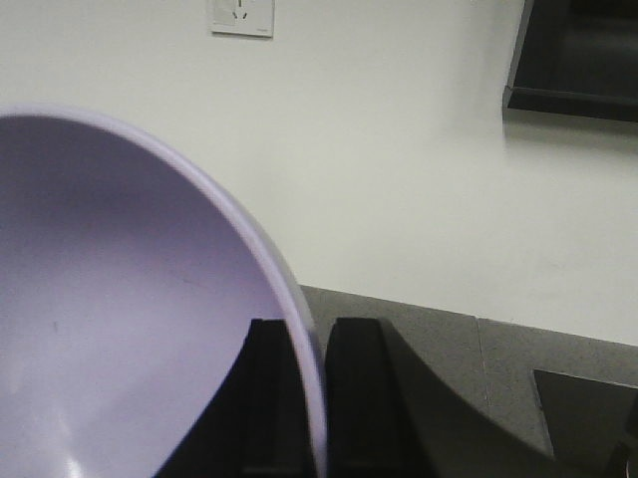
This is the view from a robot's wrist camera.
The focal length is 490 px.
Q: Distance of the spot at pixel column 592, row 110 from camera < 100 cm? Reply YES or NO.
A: YES
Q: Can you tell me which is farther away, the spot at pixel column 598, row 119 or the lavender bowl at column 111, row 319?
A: the spot at pixel column 598, row 119
